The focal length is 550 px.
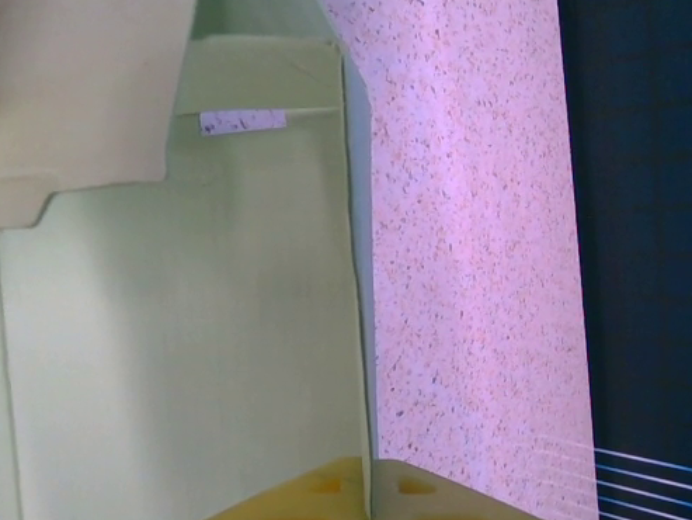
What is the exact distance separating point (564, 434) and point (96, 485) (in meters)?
0.373

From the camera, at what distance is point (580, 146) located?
1.427ft

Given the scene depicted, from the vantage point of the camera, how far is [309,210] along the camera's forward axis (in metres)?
0.201

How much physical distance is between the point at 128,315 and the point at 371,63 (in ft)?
0.497

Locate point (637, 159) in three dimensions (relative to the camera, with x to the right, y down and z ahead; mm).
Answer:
(223, -77, 414)

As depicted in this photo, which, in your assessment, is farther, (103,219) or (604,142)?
(604,142)

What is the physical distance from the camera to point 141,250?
171 millimetres

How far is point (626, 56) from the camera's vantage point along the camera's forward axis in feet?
1.311

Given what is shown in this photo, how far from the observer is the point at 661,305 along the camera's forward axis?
43.2 cm

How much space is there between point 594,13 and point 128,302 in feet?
1.299

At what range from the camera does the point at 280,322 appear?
0.659 feet

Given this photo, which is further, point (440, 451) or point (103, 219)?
point (440, 451)

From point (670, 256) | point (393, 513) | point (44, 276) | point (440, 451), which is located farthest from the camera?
point (670, 256)

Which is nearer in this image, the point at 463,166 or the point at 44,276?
the point at 44,276

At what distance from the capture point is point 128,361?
168 millimetres

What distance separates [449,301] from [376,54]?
0.433 ft

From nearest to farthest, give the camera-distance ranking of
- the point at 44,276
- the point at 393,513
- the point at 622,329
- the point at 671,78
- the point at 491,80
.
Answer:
the point at 393,513, the point at 44,276, the point at 491,80, the point at 671,78, the point at 622,329

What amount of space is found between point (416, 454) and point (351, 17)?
0.210m

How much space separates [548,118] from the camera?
38.9 cm

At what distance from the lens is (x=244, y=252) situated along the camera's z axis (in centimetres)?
19.3

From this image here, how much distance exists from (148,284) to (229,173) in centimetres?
4.6

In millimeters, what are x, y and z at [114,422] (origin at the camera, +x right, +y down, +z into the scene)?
(-70, 49, 165)

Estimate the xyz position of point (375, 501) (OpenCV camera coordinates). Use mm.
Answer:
(4, 33, 73)
